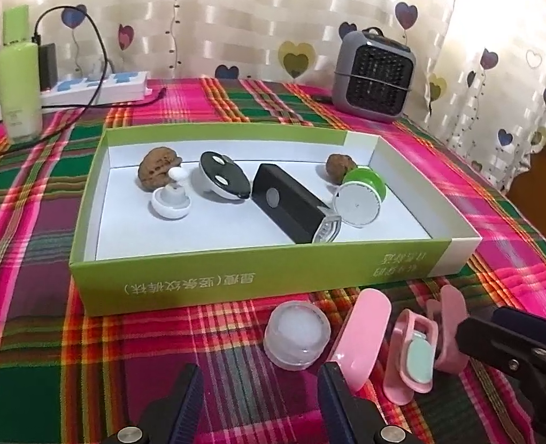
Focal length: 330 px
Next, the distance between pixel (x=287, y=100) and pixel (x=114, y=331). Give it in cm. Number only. 42
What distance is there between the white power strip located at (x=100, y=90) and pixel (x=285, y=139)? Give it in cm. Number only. 26
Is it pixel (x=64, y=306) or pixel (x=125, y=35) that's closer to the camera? pixel (x=64, y=306)
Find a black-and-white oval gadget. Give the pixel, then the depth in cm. (x=220, y=175), 22 cm
